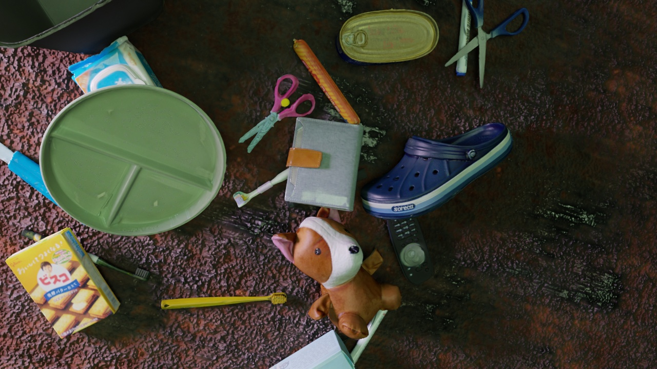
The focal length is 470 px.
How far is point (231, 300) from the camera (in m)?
0.717
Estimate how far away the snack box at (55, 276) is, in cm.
67.1
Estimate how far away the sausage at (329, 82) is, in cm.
70.6
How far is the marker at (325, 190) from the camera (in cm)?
72.6
